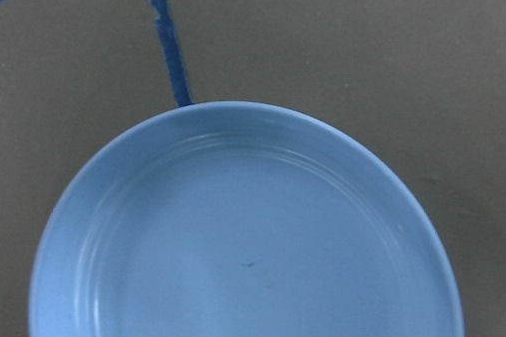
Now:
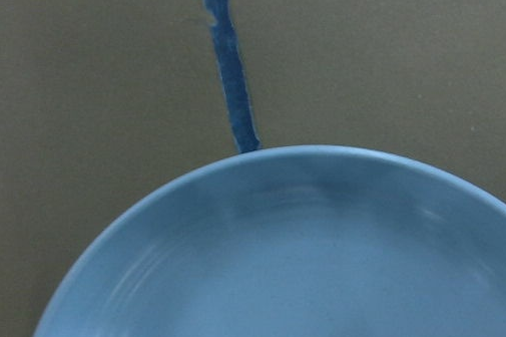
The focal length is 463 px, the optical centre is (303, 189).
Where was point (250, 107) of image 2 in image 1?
[186, 79]
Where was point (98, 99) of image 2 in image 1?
[79, 79]
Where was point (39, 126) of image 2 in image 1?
[38, 102]
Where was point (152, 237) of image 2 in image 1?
[116, 175]
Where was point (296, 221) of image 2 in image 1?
[218, 160]
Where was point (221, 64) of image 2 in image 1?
[164, 47]
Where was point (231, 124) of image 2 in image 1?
[173, 92]
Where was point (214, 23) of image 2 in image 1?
[158, 17]
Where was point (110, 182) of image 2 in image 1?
[90, 140]
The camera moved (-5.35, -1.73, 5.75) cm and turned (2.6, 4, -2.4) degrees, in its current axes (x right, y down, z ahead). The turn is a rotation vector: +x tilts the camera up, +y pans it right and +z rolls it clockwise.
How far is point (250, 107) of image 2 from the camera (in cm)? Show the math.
Match in image 1: (186, 79)
Lens distortion: small
With the camera's turn undone = (186, 79) rotated by (-2.6, -4, 2.4) degrees = (157, 94)
Shift in x = 157 - 250 = -93 px
Pixels from centre = 157 - 303 = -146 px
Depth = (focal length · move right - pixels from centre · move ahead) / shift = (463 · (-5.35) - (-146) · 5.75) / (-93) = (-2477.05 - (-839.5)) / (-93) = -1637.55 / (-93) = 17.6 cm
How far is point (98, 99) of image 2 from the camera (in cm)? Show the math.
Match in image 1: (79, 79)
Lens distortion: small
With the camera's turn undone = (79, 79) rotated by (-2.6, -4, 2.4) degrees = (45, 87)
Shift in x = 45 - 98 = -53 px
Pixels from centre = 45 - 303 = -258 px
Depth = (focal length · move right - pixels from centre · move ahead) / shift = (463 · (-5.35) - (-258) · 5.75) / (-53) = (-2477.05 - (-1483.5)) / (-53) = -993.55 / (-53) = 18.7 cm
